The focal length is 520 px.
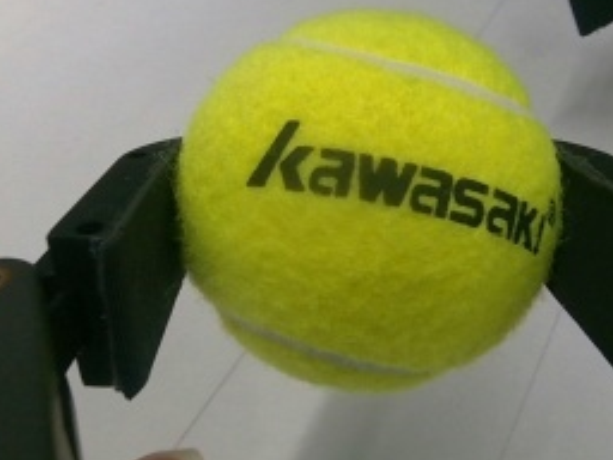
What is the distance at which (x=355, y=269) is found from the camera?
0.062 meters

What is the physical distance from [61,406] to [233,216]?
0.028m

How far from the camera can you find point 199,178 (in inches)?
2.75

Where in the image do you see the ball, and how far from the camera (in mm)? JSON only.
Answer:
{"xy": [369, 197], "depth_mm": 60}

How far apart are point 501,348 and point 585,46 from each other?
0.633 ft

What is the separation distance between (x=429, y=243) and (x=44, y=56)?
11.74 inches

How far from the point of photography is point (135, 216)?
0.077 meters

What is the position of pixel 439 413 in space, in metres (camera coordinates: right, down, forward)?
(0.045, 0.062, 0.175)

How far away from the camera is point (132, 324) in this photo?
7.5 cm

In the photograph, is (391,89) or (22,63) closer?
(391,89)

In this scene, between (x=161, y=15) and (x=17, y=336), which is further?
(x=161, y=15)

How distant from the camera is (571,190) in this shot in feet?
0.293

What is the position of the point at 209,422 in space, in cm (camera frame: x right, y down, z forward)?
(-3.2, 6.5, 17.7)

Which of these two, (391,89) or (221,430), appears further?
(221,430)

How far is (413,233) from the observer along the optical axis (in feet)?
0.199

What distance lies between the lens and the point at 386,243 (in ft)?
0.199

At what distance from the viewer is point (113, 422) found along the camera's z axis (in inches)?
7.02
